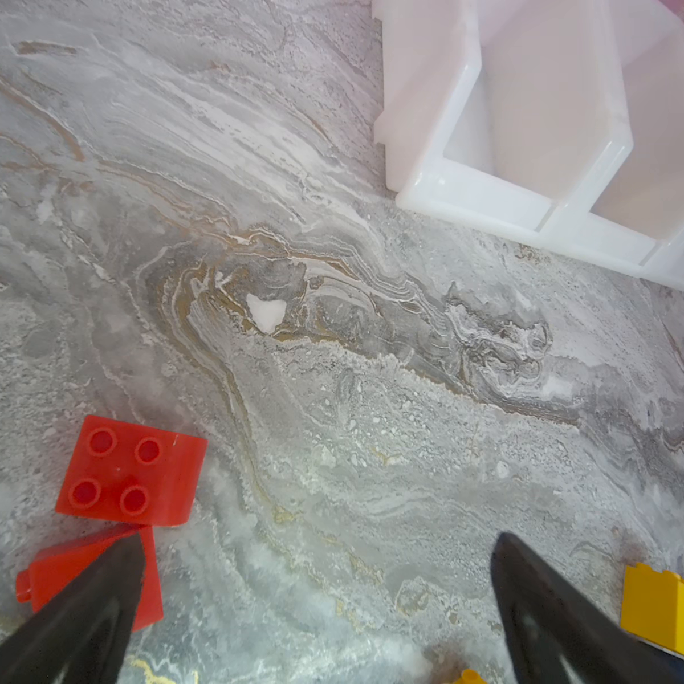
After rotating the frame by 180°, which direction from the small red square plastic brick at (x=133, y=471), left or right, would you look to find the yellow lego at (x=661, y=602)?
Left.
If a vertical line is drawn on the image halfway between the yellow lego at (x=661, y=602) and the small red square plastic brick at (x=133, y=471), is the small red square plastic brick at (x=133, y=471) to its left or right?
Left.
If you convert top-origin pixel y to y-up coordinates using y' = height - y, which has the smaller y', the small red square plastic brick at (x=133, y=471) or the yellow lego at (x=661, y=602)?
The yellow lego.
